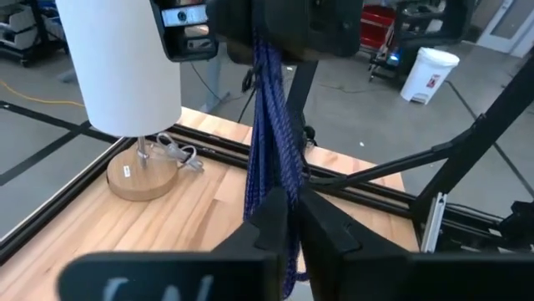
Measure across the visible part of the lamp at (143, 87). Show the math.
Real size ≈ 15.1 cm
Edge pixels: (85, 104), (179, 78)
Apparent size = sqrt((179 - 85)^2 + (104 - 78)^2) = 98 px
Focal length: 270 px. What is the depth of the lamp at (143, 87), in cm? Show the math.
Depth = focal length * real size / apparent size = 270 * 15.1 / 98 = 41.6 cm
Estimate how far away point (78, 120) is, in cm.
193.7
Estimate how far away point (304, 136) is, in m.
0.59
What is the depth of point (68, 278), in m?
0.04
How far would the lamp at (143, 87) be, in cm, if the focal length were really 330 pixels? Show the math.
Depth = focal length * real size / apparent size = 330 * 15.1 / 98 = 50.8 cm
